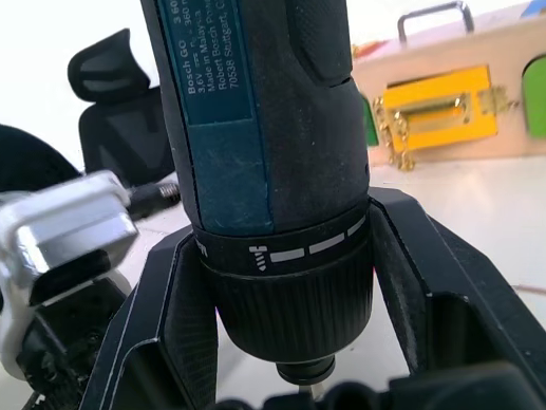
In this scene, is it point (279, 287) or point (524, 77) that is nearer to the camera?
point (279, 287)

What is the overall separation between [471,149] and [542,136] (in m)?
0.057

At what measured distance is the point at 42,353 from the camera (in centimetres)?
15.0

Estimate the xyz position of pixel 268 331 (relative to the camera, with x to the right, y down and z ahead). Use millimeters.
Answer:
(-1, 25, 82)

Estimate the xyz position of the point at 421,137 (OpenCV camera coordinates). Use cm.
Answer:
(14.3, -6.4, 40.3)

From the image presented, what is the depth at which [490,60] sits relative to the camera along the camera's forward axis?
35.2 centimetres

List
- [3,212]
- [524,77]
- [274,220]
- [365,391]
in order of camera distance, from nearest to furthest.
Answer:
1. [365,391]
2. [274,220]
3. [3,212]
4. [524,77]

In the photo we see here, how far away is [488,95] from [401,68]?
0.079 m

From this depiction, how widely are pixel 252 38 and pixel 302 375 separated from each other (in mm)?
72

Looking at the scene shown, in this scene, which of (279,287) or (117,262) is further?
(117,262)

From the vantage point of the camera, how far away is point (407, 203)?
80mm

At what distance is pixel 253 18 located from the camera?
0.061 m

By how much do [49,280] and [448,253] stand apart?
0.123m

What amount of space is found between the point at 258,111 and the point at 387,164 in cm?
39.5

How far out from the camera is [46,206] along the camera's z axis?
131mm

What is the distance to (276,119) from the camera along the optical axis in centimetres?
6.6

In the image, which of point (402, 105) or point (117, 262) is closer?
point (117, 262)

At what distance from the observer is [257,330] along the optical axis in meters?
0.083

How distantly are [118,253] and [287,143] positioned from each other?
105mm

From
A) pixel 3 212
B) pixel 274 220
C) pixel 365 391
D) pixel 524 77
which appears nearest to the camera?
pixel 365 391

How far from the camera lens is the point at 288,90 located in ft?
0.214

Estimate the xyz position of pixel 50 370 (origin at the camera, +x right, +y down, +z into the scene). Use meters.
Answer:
(-0.085, 0.063, 0.152)

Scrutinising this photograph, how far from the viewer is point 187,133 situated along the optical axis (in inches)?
2.75
